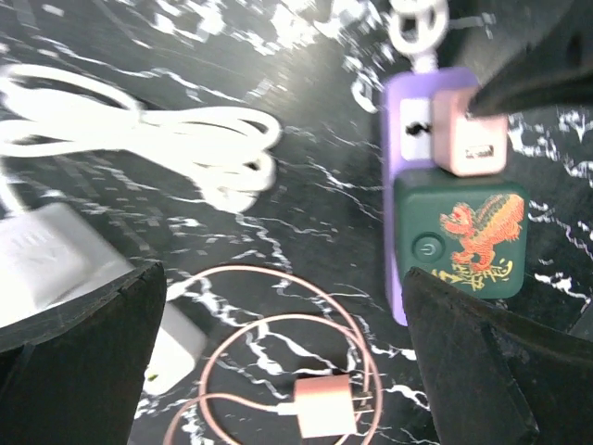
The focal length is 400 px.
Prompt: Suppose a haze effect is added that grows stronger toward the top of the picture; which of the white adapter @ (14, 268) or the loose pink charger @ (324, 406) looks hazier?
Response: the white adapter

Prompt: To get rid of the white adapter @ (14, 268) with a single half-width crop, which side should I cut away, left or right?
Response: left

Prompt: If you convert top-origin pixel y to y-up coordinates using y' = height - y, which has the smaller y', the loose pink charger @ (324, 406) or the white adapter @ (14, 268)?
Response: the loose pink charger

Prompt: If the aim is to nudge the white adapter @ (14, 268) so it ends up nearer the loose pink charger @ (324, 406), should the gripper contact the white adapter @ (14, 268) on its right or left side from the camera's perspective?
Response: left

